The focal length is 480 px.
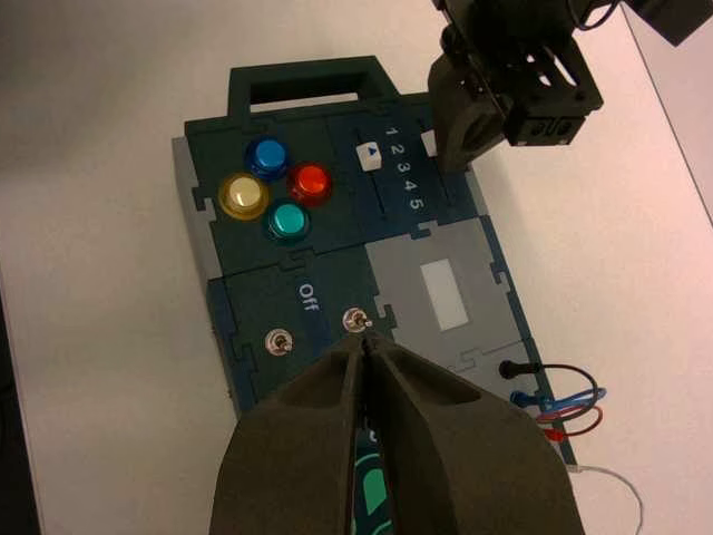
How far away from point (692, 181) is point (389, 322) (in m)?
0.495

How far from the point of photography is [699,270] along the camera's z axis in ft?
1.852

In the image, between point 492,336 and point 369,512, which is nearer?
point 369,512

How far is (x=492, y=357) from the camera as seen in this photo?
348 millimetres

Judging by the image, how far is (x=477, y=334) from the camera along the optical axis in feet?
1.143

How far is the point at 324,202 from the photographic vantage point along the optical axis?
1.089 feet

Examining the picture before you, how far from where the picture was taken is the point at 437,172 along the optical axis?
0.368 metres

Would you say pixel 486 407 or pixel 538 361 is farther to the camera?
pixel 538 361

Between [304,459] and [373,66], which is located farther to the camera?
[373,66]

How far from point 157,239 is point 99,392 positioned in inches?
4.86

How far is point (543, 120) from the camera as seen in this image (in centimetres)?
24.0

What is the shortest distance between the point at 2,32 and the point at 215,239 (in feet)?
0.886

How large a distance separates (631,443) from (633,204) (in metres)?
0.262

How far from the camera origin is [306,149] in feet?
1.105

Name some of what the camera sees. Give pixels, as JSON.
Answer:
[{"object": "knob", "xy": [430, 144]}]

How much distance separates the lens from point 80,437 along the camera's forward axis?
0.324 meters

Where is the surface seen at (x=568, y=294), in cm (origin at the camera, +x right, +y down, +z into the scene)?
(21.6, 2.8, 49.4)

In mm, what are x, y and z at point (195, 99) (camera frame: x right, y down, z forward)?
(-142, -148, 409)
